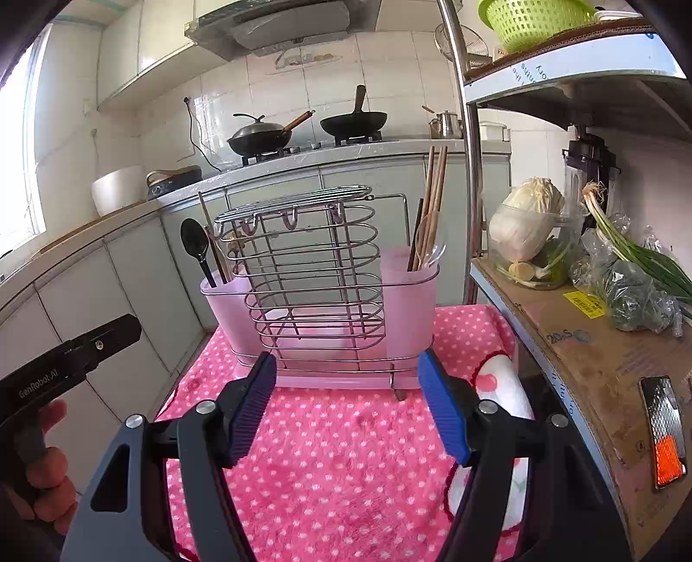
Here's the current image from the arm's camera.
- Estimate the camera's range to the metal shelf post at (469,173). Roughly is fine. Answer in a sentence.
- Measured from the camera, the metal shelf post at (469,173) is 49 centimetres away.
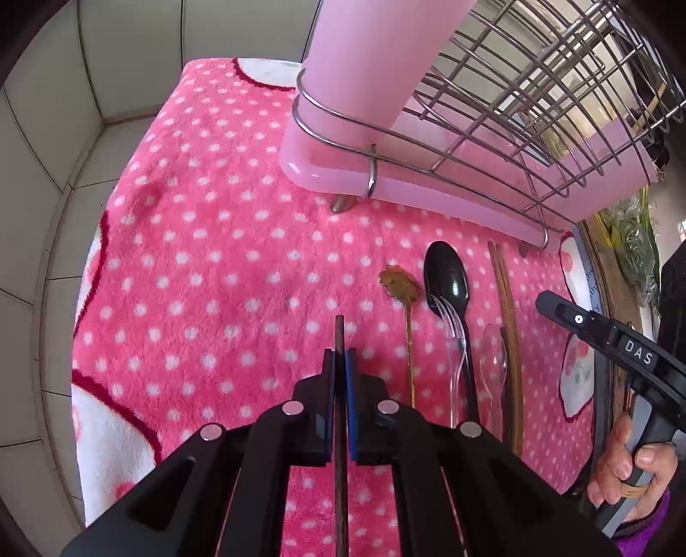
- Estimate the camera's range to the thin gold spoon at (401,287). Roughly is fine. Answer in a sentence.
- Measured from the camera, the thin gold spoon at (401,287) is 16 centimetres away.
